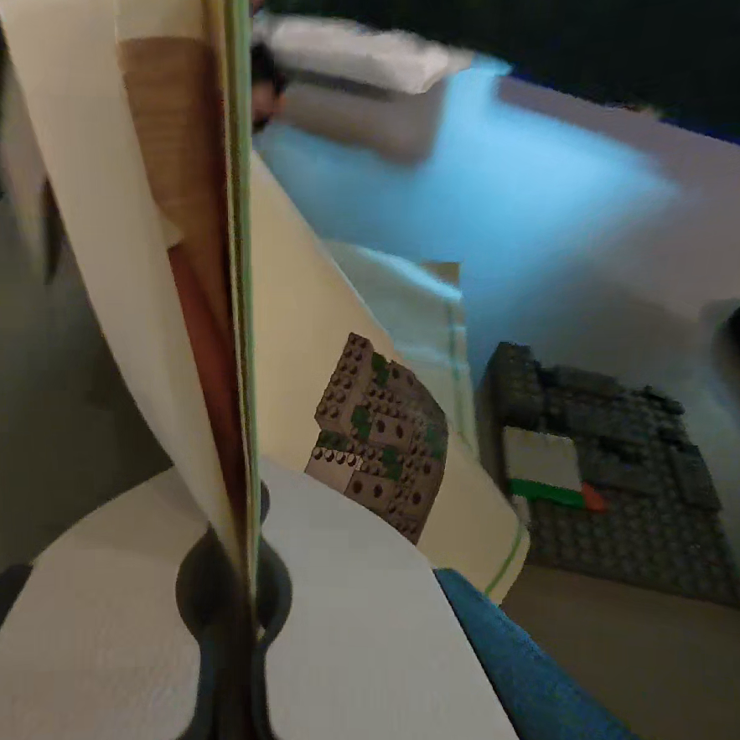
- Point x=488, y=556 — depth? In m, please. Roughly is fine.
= 0.21
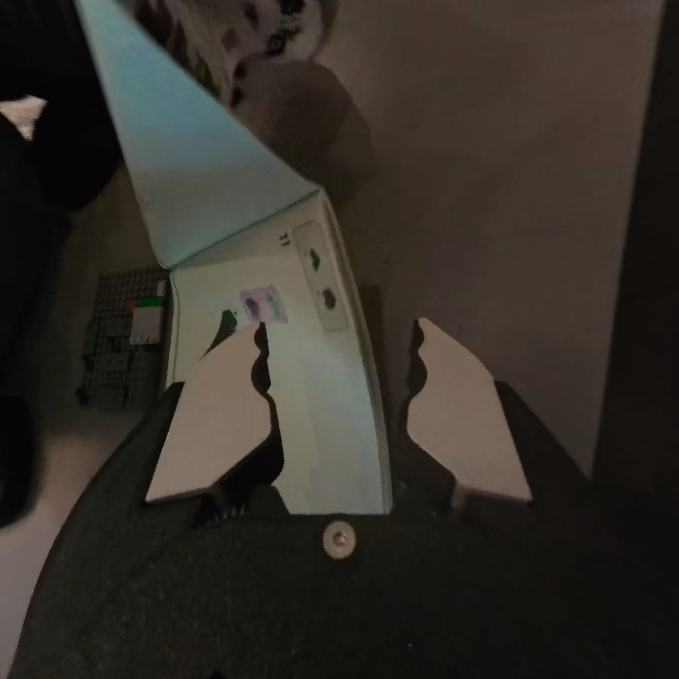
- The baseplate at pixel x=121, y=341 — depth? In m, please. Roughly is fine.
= 0.26
